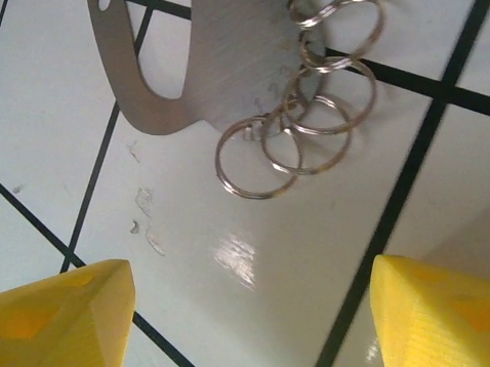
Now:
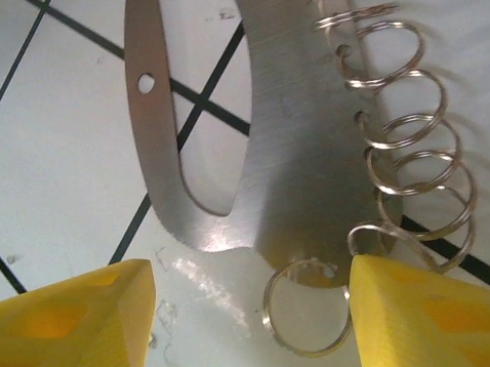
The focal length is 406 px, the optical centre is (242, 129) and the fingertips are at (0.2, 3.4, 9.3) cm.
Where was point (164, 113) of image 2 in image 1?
[121, 23]
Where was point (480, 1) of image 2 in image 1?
out of view
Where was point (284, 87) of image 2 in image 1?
out of view
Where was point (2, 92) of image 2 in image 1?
out of view
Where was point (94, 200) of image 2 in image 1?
[75, 119]
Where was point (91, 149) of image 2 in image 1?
[67, 74]
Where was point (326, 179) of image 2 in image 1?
[258, 40]
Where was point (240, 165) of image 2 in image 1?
[186, 49]
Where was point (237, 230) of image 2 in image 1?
[188, 107]
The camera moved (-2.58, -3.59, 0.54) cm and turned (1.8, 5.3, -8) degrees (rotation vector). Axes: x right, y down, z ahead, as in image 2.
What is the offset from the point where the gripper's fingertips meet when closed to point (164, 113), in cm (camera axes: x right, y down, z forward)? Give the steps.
In image 1: (121, 23)
Lens distortion: small
With the camera's turn undone = (121, 23) rotated by (-1.8, -5.3, 8) degrees = (96, 15)
Parallax in y = 15 - 113 = -98 px
Pixels from centre = 15 - 129 = -114 px
Depth = (focal length * move down - pixels from centre * move ahead) / parallax = (406 * (-3.59) - (-114) * 0.54) / (-98) = (-1457.54 - (-61.56)) / (-98) = -1395.98 / (-98) = 14.2 cm
Right of the camera = (x - centre x) * depth / focal length = (164 - 242) * 14.2 / 406 = -2.7 cm
Down from the camera = (y - centre y) * depth / focal length = (113 - 129) * 14.2 / 406 = -0.6 cm
From the fingertips = (right, down, depth) - fingertips = (-2.7, -0.6, 14.2) - (0.2, 3.4, 9.3) = (-2.9, -4.0, 4.9) cm
Between the fingers? no
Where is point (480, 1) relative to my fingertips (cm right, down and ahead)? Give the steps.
In image 1: out of view, so can't triangulate
Estimated depth: about 10.3 cm
Right of the camera = (x - centre x) * depth / focal length = (480 - 242) * 10.3 / 406 = 6.0 cm
Down from the camera = (y - centre y) * depth / focal length = (1 - 129) * 10.3 / 406 = -3.2 cm
From the fingertips = (right, down, depth) - fingertips = (6.0, -3.2, 10.3) - (0.2, 3.4, 9.3) = (5.8, -6.6, 1.0) cm
Between the fingers? no
